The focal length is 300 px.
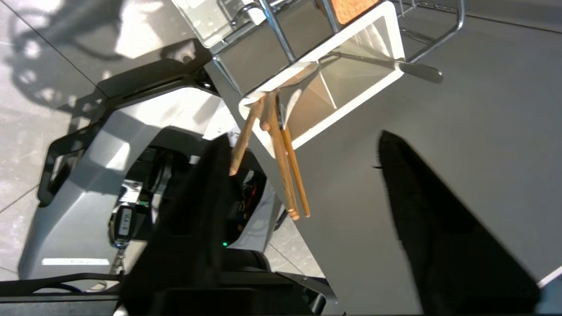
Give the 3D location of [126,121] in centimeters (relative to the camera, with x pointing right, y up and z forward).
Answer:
(-28.9, 6.8, 56.0)

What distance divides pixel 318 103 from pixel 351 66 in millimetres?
51

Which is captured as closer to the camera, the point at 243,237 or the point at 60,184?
the point at 60,184

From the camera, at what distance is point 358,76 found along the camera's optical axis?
0.302m

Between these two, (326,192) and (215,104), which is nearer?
(326,192)

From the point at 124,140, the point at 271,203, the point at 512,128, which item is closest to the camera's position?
the point at 512,128

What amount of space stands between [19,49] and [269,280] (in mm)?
698

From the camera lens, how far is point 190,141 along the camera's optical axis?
2.011 feet

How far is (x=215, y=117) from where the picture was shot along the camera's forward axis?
2.016 feet

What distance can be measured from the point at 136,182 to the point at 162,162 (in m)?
0.069

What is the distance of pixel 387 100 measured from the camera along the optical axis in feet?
1.060

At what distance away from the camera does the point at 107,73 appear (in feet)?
2.314

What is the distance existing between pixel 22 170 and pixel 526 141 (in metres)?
0.976

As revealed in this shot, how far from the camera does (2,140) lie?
0.698m

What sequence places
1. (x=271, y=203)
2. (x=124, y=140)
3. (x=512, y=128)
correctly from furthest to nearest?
(x=271, y=203) → (x=124, y=140) → (x=512, y=128)

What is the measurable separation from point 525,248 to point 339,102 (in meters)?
0.185

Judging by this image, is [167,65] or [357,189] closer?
[357,189]

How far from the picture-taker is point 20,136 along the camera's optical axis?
2.313 feet

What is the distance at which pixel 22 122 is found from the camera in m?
0.694

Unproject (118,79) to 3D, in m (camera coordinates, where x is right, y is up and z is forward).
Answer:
(-0.389, 0.189, 0.717)

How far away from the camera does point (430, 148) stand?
266 mm

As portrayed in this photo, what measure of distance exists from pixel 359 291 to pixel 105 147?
1.760 feet

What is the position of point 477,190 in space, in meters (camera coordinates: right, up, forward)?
(0.149, -0.024, 0.226)
